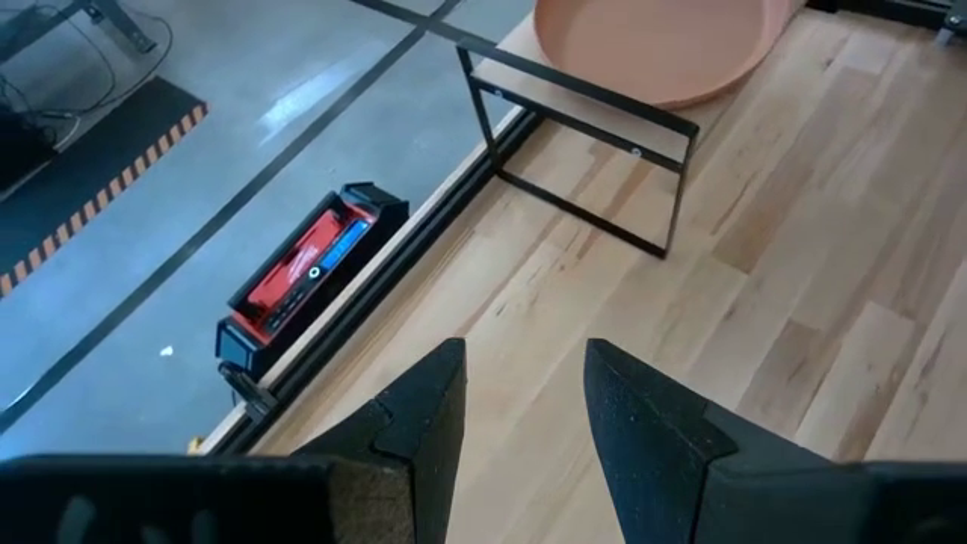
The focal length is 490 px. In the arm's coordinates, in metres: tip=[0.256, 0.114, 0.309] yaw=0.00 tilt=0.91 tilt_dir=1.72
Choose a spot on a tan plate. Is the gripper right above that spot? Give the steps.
Tan plate: at (662, 50)
Spot straight below the gripper: (581, 511)
Gap right in the picture ≈ 0.101 m
Gap up in the picture ≈ 0.313 m
Picture right, in the arm's axes = (cos(yaw), sin(yaw)) = (cos(0.00), sin(0.00)) = (1.000, 0.000)
Picture up, in the arm's axes = (-sin(yaw), cos(yaw)) = (0.000, 1.000)
Move = gap right × picture right + gap up × picture up = 0.101 × (1.000, 0.000) + 0.313 × (0.000, 1.000) = (0.101, 0.313) m
Target = tip + move = (0.256, 0.114) + (0.101, 0.313) = (0.357, 0.427) m
Length of the move = √(0.101² + 0.313²) = 0.329 m
Lined up (within 0.02 m)? 0.329 ≥ 0.02, so no
